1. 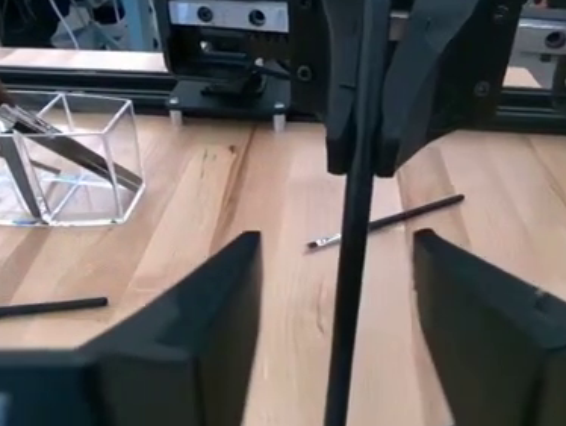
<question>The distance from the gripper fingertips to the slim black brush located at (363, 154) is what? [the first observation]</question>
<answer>0.9 in</answer>
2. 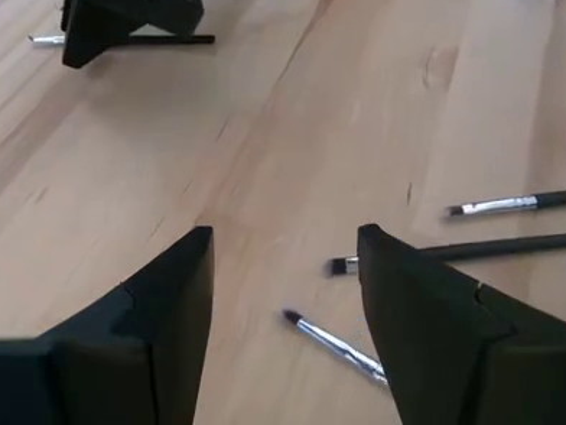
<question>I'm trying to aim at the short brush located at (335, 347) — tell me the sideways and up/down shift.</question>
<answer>Right by 0.9 in / down by 2.7 in</answer>
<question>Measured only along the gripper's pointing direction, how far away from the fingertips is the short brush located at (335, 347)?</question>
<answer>1.8 in</answer>
